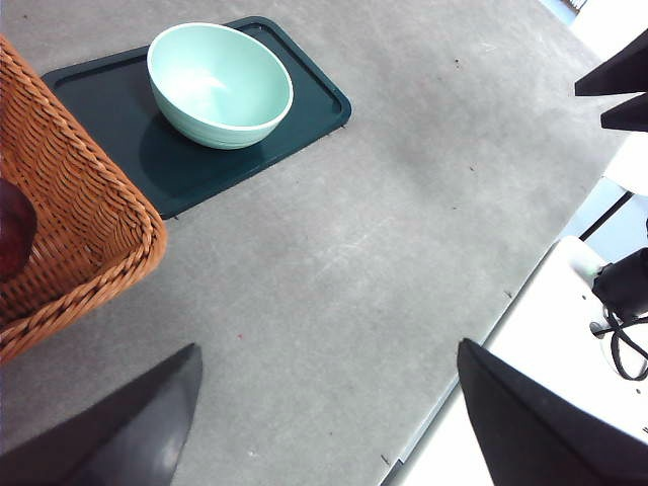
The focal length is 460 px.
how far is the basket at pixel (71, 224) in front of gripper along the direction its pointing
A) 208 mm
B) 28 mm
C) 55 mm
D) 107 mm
A

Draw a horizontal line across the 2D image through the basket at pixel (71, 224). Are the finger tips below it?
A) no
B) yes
B

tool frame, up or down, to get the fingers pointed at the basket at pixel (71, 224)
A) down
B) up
A

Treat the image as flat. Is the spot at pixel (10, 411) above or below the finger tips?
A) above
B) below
B

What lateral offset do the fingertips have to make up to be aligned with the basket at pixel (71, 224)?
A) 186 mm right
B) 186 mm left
B

